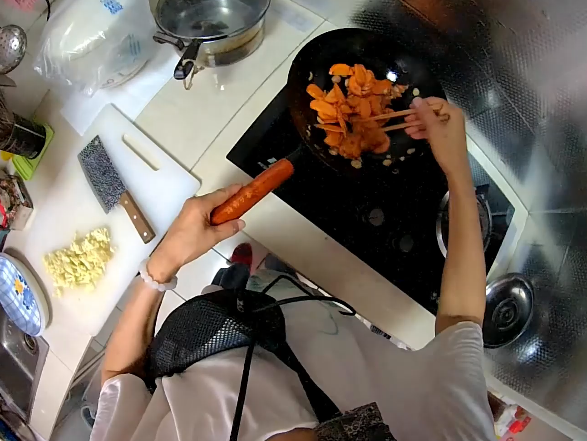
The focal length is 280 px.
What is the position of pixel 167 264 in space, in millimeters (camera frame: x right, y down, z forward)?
(-158, 57, 323)

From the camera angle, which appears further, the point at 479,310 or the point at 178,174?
the point at 178,174

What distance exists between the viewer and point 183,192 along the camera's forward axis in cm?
54.4

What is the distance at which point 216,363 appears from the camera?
27.6 cm

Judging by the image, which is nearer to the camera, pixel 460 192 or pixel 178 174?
pixel 460 192

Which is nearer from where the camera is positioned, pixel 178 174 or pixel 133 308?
pixel 133 308

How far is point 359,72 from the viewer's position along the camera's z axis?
51.2cm

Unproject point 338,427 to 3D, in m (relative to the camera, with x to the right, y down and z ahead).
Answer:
(0.035, 0.152, 0.161)

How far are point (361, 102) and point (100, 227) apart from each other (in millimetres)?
631

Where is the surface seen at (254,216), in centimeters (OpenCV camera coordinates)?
(-7.9, -0.9, 55.7)

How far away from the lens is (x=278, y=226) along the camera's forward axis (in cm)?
56.7

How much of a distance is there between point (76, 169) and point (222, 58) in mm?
445

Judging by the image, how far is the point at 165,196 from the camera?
53.3 cm

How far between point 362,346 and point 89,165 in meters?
0.653

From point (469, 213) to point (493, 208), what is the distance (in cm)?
47.7

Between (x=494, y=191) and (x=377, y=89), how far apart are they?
0.470 meters

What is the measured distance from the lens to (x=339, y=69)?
0.502 meters

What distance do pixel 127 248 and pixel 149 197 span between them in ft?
0.399

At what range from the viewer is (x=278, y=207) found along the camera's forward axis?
561 mm

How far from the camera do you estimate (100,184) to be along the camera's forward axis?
51.2 centimetres

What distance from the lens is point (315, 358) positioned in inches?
11.24
